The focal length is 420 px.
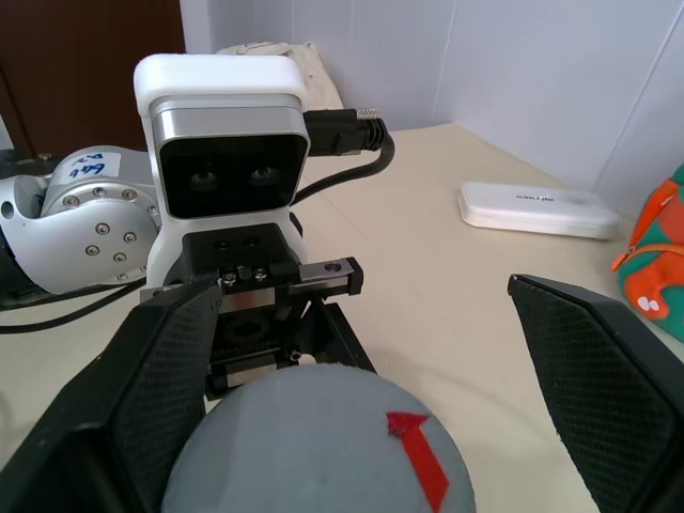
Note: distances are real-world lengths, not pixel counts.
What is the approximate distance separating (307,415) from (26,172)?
0.665ft

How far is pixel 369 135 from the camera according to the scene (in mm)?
150

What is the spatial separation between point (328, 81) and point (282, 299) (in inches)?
45.26

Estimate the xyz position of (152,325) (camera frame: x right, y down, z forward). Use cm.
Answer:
(-3.0, 1.2, 7.0)

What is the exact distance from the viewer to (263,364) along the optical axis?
16.8 centimetres

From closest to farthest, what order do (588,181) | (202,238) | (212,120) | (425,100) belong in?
(212,120) < (202,238) < (588,181) < (425,100)

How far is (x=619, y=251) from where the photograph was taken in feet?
1.783

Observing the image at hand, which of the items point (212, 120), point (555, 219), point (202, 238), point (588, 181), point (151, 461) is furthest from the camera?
point (588, 181)

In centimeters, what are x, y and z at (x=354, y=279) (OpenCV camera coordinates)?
(0.7, 1.0, 16.4)

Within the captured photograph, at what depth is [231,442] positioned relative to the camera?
65mm

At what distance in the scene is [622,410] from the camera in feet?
0.212

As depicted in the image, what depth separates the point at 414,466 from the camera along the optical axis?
0.221ft

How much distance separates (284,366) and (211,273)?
5.4 centimetres

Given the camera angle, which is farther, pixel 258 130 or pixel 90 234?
pixel 90 234

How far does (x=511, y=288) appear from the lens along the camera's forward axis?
10.3 centimetres

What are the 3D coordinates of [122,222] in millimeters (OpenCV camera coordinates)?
(-91, -13, 181)

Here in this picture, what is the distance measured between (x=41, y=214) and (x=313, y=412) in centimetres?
17.5

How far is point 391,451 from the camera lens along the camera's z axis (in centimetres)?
6.8

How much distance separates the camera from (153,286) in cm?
16.6

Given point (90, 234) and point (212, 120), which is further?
point (90, 234)

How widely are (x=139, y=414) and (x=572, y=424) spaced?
0.074 metres

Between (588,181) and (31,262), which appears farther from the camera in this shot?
(588,181)

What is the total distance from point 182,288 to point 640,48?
72.4 centimetres
